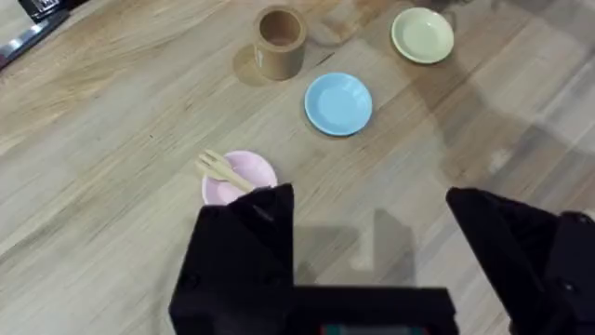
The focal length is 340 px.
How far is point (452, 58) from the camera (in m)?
0.431
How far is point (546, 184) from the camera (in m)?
0.396
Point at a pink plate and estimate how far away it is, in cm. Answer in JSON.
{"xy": [251, 166], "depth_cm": 36.9}
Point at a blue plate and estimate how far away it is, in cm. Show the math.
Location: (337, 94)
Edge pixels: (305, 104), (371, 104)
Size in pixels = 371 - 305 = 66 px
Actual size ~ 7.7 cm
Distance = focal length * actual size / size in pixels = 340 * 7.7 / 66 = 39.7 cm
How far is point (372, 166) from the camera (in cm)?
38.7
